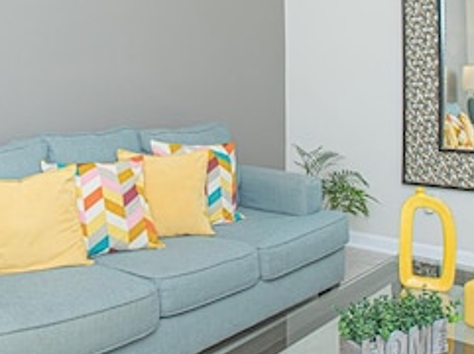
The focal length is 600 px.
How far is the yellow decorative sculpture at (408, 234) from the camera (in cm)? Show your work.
Endpoints: (420, 187), (414, 290)
Physical span ≈ 35.8 cm
Span in pixels = √((420 − 414)² + (290 − 187)²) = 103 px
Depth = focal length × physical span / span in pixels = 600 × 35.8 / 103 = 208.5 cm
